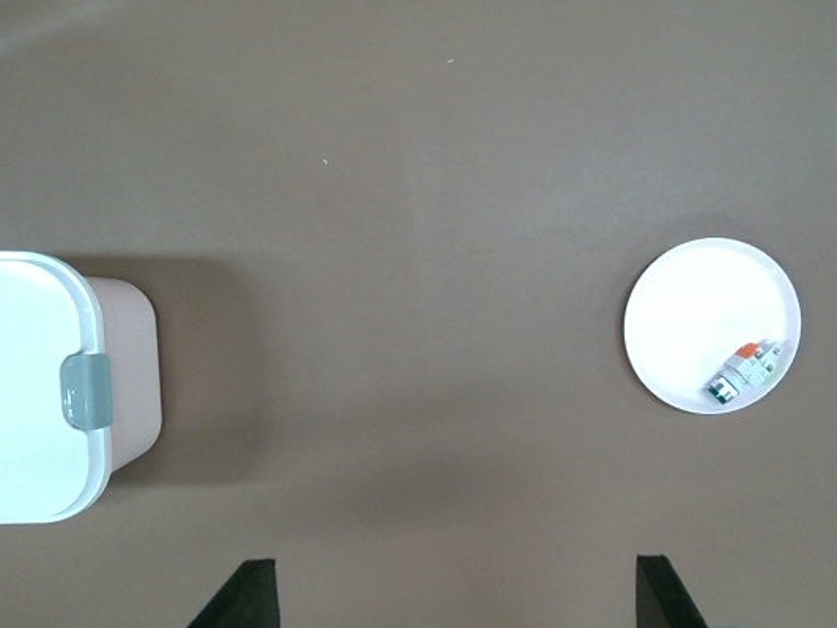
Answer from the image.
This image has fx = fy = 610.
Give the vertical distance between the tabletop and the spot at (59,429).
0.153 metres.
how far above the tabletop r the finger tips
0.501 metres.
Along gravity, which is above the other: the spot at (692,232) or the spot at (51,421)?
The spot at (51,421).
